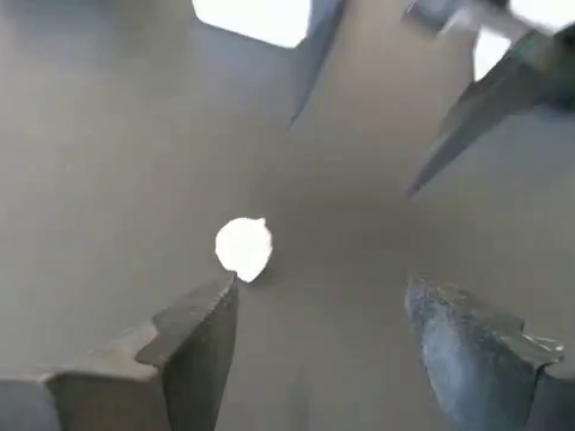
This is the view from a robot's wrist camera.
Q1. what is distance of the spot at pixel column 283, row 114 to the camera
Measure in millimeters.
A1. 302 mm

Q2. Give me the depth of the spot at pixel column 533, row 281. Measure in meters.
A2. 0.239 m

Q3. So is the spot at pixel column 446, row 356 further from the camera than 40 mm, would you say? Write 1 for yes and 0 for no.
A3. 1

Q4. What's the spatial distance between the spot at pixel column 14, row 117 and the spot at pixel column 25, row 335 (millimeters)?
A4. 169 mm

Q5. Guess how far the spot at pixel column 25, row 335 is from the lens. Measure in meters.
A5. 0.205 m

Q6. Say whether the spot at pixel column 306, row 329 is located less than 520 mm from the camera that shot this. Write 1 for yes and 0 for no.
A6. 1

